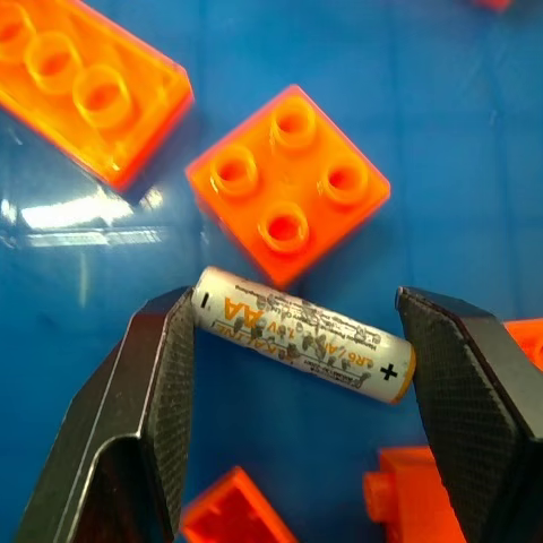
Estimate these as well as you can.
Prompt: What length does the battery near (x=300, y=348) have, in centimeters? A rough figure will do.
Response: 5 centimeters

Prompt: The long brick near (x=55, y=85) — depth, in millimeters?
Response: 98 millimeters

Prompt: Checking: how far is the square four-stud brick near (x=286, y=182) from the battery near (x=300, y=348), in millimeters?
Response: 36 millimeters

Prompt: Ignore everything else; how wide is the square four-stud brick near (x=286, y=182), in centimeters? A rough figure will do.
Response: 3 centimeters

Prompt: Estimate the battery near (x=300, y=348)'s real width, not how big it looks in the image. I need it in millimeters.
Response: 14 millimeters

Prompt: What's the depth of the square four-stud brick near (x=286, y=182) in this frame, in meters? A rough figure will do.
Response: 0.10 meters

